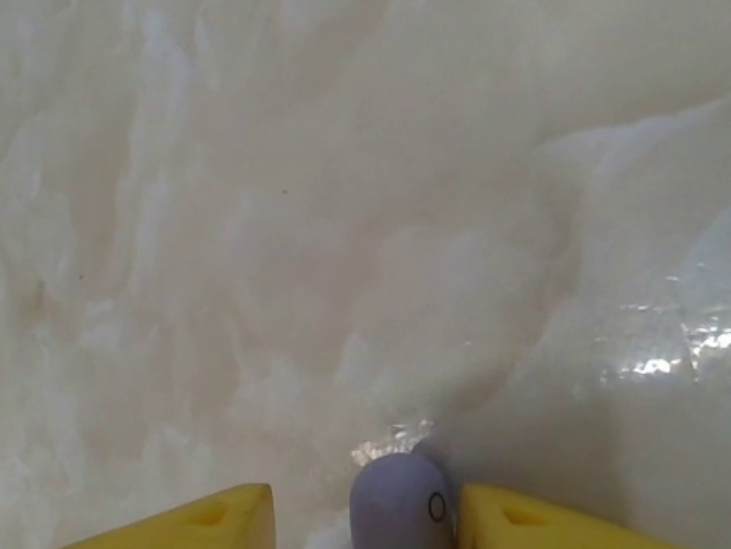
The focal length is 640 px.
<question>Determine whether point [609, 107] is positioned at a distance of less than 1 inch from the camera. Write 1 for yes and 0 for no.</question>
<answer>0</answer>
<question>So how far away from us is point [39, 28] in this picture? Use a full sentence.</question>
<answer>From where the picture was taken, point [39, 28] is about 6.9 inches away.</answer>
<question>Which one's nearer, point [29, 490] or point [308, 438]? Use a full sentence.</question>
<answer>From the camera's viewpoint, the closer of point [29, 490] and point [308, 438] is point [308, 438].</answer>
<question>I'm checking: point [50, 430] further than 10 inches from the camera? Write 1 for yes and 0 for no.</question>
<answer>0</answer>
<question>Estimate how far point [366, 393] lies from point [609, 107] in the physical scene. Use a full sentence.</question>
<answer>As the crow flies, point [609, 107] to point [366, 393] is 2.3 inches.</answer>
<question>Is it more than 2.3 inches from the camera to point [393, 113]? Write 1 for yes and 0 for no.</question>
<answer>1</answer>
